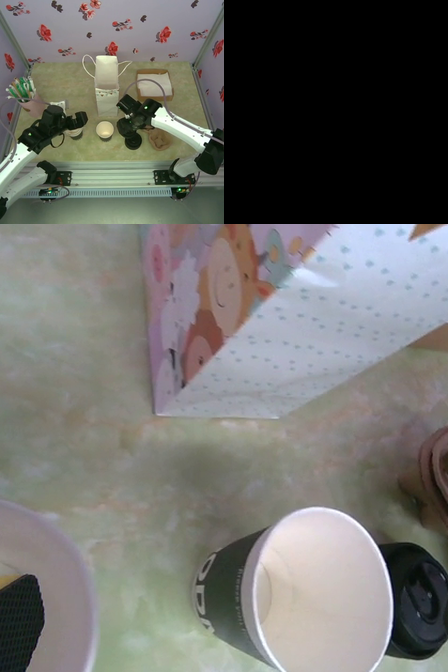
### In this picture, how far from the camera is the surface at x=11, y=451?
The range from the camera to the surface at x=11, y=451 is 26.5 centimetres.

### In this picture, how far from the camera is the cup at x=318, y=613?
The range from the camera to the cup at x=318, y=613 is 26.4 centimetres.

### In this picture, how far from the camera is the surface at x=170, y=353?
The range from the camera to the surface at x=170, y=353 is 28.9 centimetres.

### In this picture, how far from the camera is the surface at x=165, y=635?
The range from the camera to the surface at x=165, y=635 is 27.5 centimetres.

